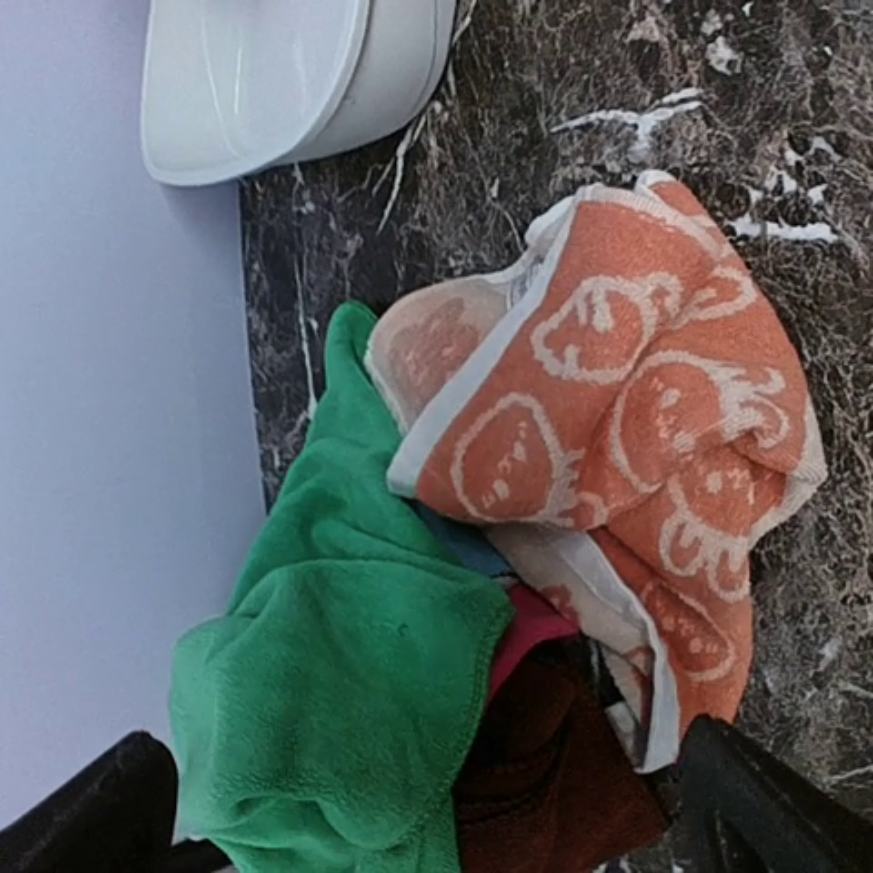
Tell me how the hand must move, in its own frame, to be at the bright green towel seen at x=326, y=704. left by 31 mm, down by 67 mm, forward by 74 mm
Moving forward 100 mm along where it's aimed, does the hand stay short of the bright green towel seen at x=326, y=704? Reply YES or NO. NO
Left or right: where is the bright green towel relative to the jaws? left
